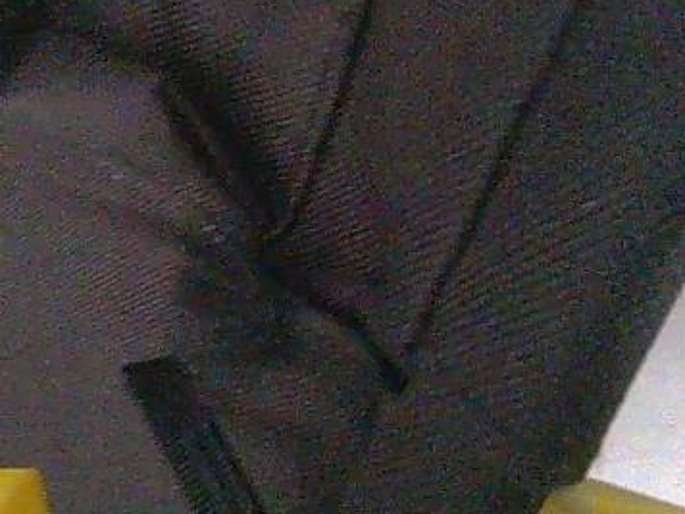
ok so point x=608, y=447 and point x=445, y=316, which one is further away from the camera in this shot
Answer: point x=608, y=447
ok so point x=684, y=370 and point x=551, y=237, which one is further away from the camera in this shot
Answer: point x=684, y=370
For the log: distance between point x=466, y=368 and point x=608, y=447?
Answer: 2.4 inches
Depth to point x=620, y=95, please.
Answer: 2.9 inches
What's the camera depth reading for point x=466, y=368?
Answer: 3.4 inches
